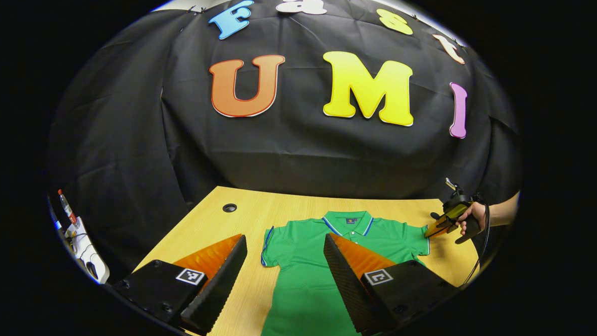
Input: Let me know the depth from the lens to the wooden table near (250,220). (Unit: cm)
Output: 45.8 centimetres
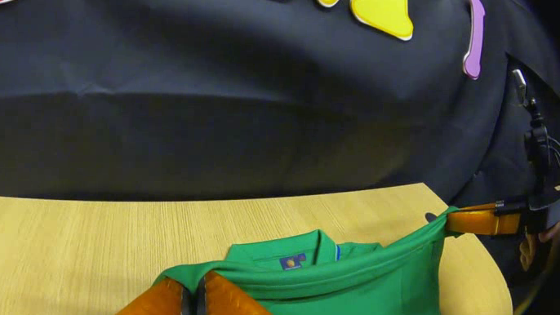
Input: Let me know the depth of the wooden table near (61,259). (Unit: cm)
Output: 19.5 centimetres
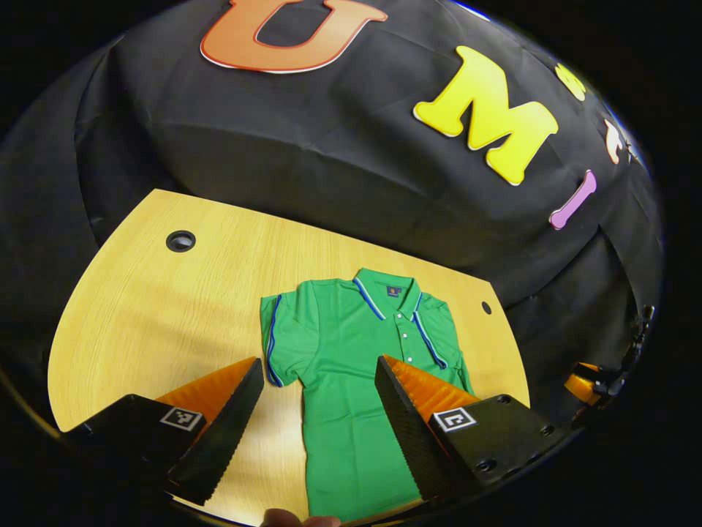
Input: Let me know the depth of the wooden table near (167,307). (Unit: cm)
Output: 23.3 centimetres
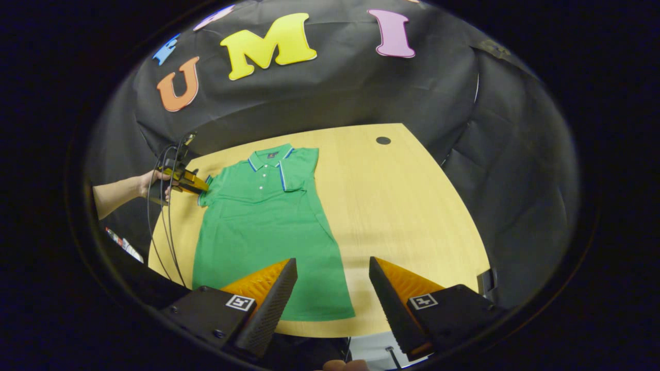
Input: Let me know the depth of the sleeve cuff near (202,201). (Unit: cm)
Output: 44.7 centimetres
